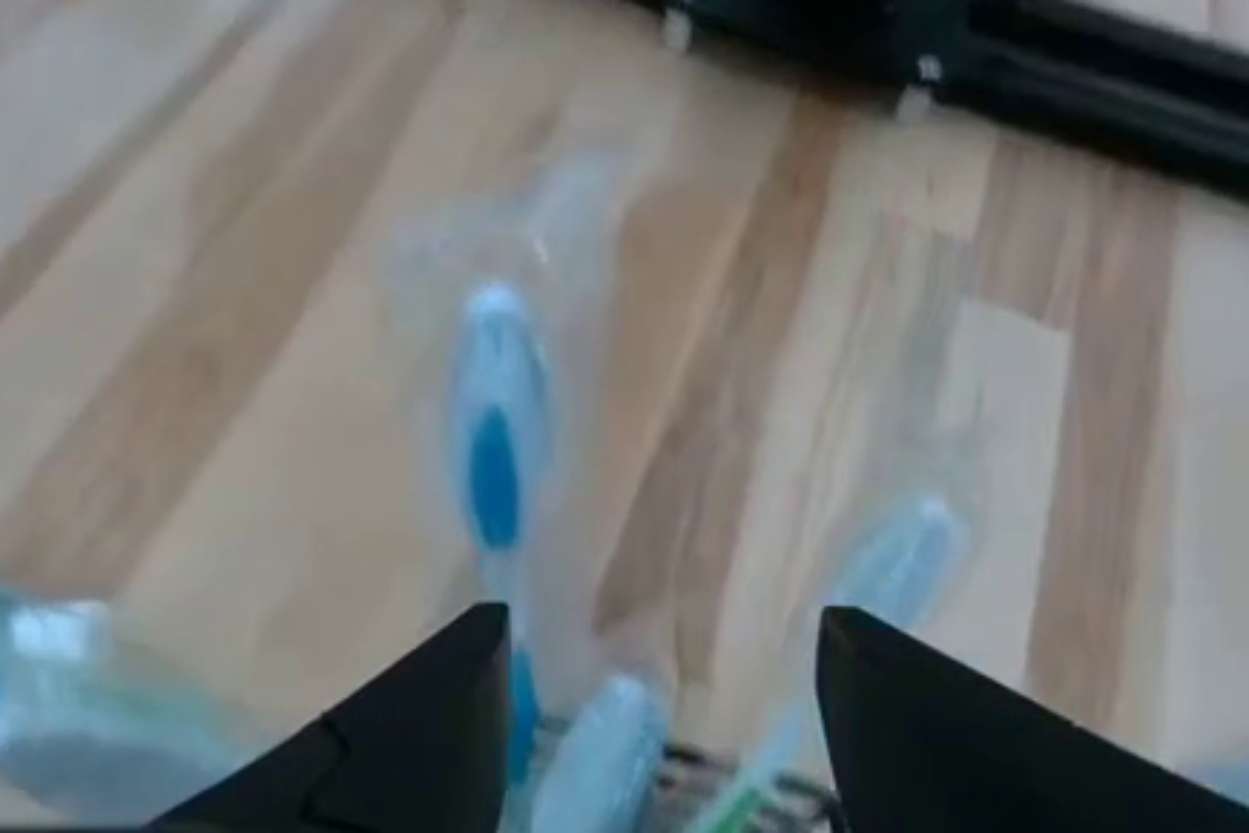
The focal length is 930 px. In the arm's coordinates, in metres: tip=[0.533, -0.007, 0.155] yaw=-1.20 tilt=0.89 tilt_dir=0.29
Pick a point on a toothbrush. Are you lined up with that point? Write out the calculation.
Toothbrush: at (613, 733)
Going straight down, the gripper lands at: (612, 746)
Offset right in the picture ≈ 0.001 m
Offset up in the picture ≈ 0.002 m
Picture right, in the arm's axes = (cos(yaw), sin(yaw)) = (cos(-1.20), sin(-1.20)) = (0.362, -0.932)
Picture up, in the arm's axes = (-sin(yaw), cos(yaw)) = (0.932, 0.362)
Move = offset right × picture right + offset up × picture up = 0.001 × (0.362, -0.932) + 0.002 × (0.932, 0.362) = (0.002, 0.000) m
Target = tip + move = (0.533, -0.007) + (0.002, 0.000) = (0.535, -0.007) m
Distance to move = √(0.002² + 0.000²) = 0.002 m
Lined up (within 0.02 m)? 0.002 < 0.02, so yes
